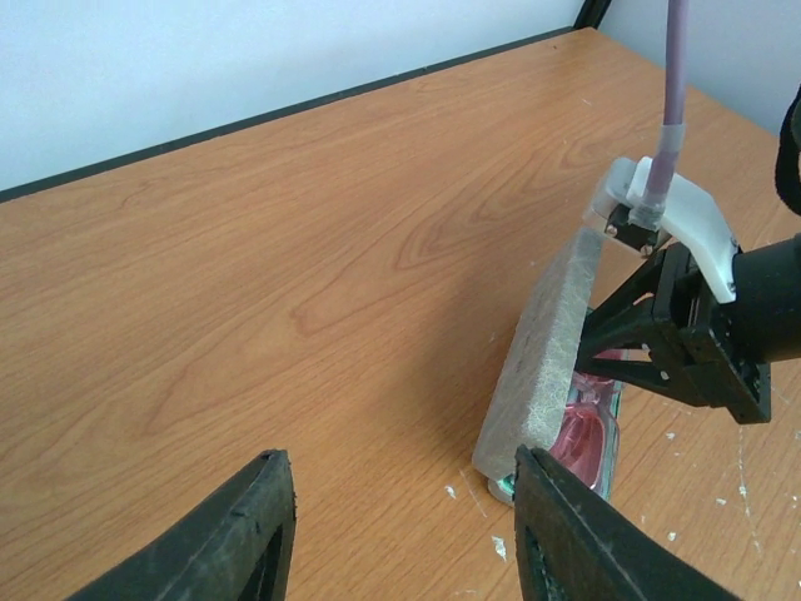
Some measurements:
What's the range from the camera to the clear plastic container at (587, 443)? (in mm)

276 mm

